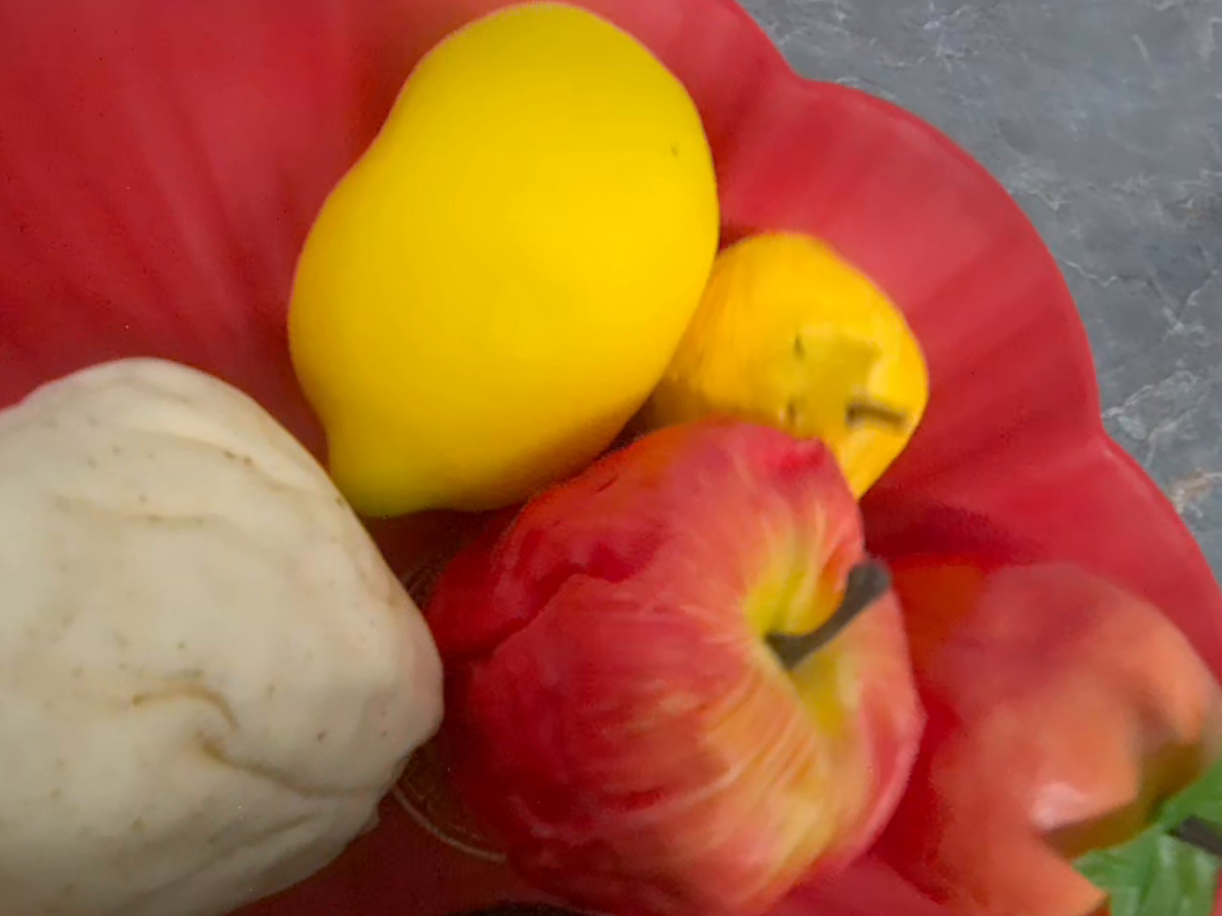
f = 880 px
Planning a pinch grasp on the red apple at [681, 730]: how wide is it (millimetres)? -> 67 millimetres wide.
I want to know how far the red flower-shaped fruit bowl is from the camera. Give it in millimetres. -> The depth is 133 millimetres.
Figure out whether the smaller yellow fruit at [795, 351] or the yellow lemon at [506, 258] is nearer the camera. -> the yellow lemon
